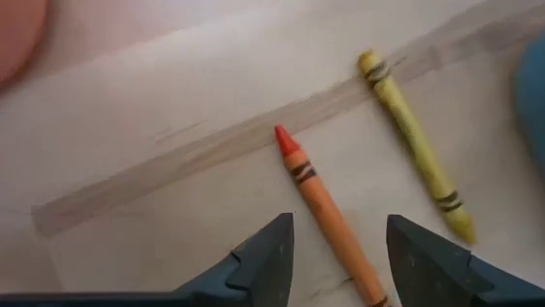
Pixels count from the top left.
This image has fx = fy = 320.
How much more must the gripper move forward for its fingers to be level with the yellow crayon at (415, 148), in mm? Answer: The yellow crayon at (415, 148) is 33 mm ahead.
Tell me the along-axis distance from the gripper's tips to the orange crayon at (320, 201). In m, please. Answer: Looks like 0.017 m.
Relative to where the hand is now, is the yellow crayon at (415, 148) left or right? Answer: From what I can see, right.
